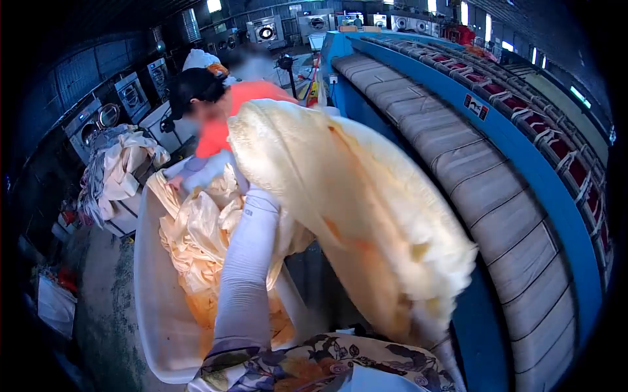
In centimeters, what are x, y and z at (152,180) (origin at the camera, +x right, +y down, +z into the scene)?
(-108.5, -7.9, 100.2)

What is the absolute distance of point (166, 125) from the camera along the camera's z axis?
23.63 inches

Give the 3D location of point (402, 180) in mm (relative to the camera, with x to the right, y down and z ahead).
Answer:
(132, -17, 287)

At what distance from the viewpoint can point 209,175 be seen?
3.792 feet

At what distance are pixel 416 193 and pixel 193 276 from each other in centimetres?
113.4

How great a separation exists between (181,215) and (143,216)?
0.275m

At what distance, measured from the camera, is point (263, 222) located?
317 mm

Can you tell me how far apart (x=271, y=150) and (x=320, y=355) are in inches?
11.44

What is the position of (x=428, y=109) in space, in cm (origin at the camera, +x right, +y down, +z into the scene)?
(58.4, -43.3, 86.0)

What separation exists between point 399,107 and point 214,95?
89.1 centimetres

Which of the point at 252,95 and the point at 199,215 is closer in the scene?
the point at 252,95

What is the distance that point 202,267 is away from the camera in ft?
2.891

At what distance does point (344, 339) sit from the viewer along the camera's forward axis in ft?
0.833

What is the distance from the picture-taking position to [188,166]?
3.211ft

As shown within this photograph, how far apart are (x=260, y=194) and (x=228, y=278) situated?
151 millimetres

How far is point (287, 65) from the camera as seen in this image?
67.66 inches

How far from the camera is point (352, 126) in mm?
361

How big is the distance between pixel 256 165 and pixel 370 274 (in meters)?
0.269

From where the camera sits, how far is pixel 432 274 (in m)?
0.322
